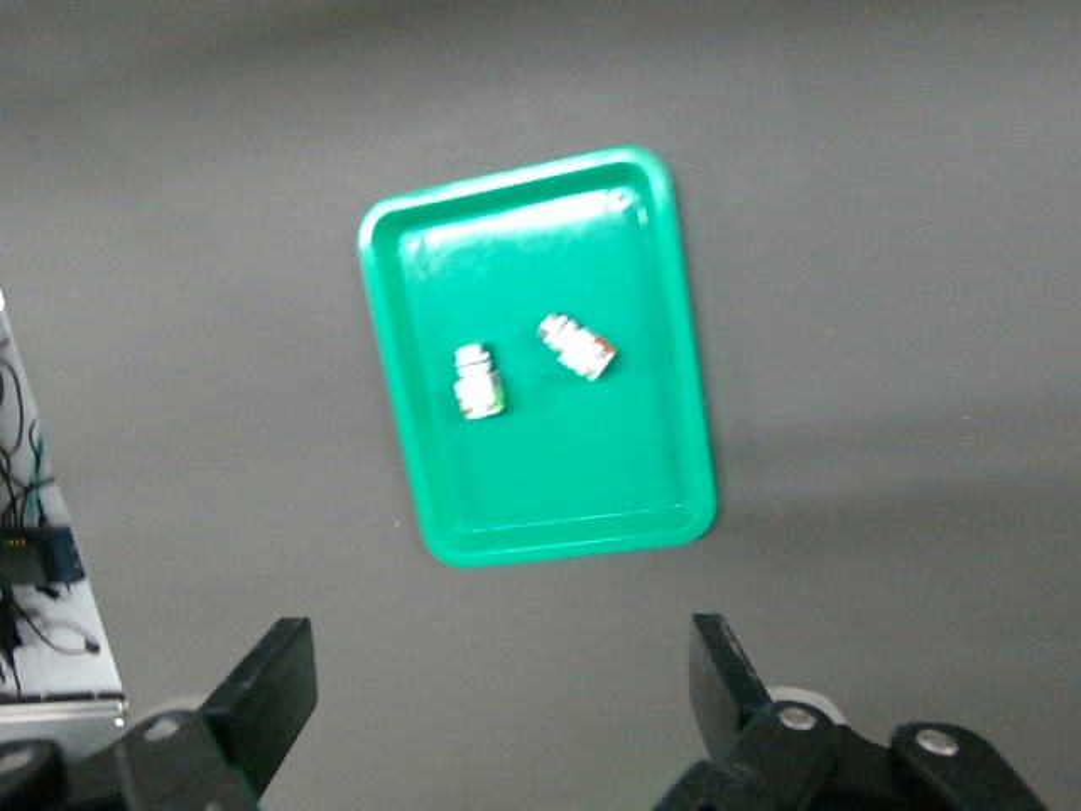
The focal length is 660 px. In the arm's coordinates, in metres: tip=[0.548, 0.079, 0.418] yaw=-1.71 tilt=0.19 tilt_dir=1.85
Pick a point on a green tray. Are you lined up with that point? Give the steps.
Green tray: at (586, 468)
Where the gripper would land: (619, 403)
Error right in the image ≈ -0.030 m
Error up in the image ≈ -0.060 m
Image right, in the arm's axes = (cos(yaw), sin(yaw)) = (cos(-1.71), sin(-1.71)) = (-0.139, -0.990)
Image up, in the arm's axes = (-sin(yaw), cos(yaw)) = (0.990, -0.139)
Move = error right * image right + error up * image up = -0.030 * (-0.139, -0.990) + (-0.060) * (0.990, -0.139) = (-0.055, 0.038) m
Target = tip + move = (0.548, 0.079) + (-0.055, 0.038) = (0.493, 0.117) m
Length of the move = sqrt((-0.055)^2 + 0.038^2) = 0.067 m
Lined up (within 0.02 m)? 0.067 >= 0.02, so no
